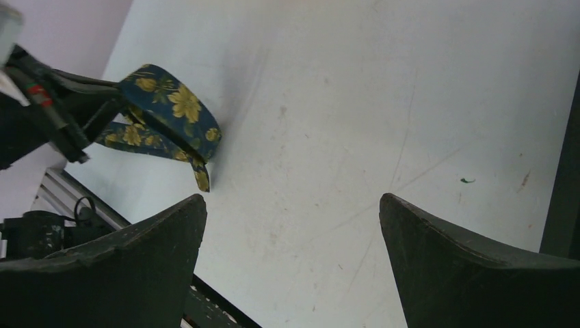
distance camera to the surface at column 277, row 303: 36 centimetres.
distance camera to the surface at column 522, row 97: 28 centimetres.
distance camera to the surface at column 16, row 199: 67 centimetres.
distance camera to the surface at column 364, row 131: 35 centimetres.
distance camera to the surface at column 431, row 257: 9 centimetres.
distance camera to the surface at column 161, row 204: 49 centimetres.
